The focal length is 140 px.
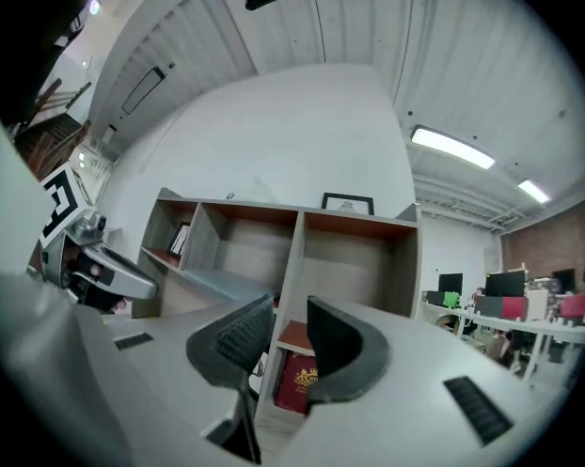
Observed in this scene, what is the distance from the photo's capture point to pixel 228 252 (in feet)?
1.515

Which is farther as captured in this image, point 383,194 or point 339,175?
point 339,175

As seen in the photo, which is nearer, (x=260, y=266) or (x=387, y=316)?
(x=387, y=316)

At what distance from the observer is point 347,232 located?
372 mm

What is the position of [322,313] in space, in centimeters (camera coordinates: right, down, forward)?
(2.0, 5.3, 8.7)

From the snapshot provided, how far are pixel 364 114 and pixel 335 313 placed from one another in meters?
0.806

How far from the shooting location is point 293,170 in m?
0.487

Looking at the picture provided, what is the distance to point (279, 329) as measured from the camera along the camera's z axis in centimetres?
24.7

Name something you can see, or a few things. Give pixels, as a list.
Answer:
- red book [293,386]

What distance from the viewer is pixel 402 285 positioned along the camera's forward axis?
26.1 cm

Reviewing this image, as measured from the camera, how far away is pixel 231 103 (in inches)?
31.34

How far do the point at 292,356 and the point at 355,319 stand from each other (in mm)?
352

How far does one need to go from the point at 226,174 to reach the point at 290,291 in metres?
0.553

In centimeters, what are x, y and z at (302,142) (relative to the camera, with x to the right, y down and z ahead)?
(4.1, -37.3, 51.8)

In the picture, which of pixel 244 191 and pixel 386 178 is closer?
pixel 244 191

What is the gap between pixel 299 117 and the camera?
0.569 m

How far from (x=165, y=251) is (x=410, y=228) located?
2.798 feet

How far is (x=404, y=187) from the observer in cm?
38.6
